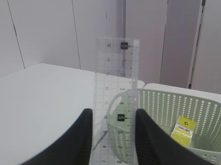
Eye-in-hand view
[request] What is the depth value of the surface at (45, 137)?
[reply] 39.8 cm.
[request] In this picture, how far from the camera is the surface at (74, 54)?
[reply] 114.2 cm.
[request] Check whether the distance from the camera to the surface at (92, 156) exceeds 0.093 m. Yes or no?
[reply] Yes.
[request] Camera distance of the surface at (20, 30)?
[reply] 79.0 cm.
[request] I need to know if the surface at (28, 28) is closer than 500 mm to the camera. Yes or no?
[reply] No.
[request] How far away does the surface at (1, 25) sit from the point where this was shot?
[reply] 71.2 cm.
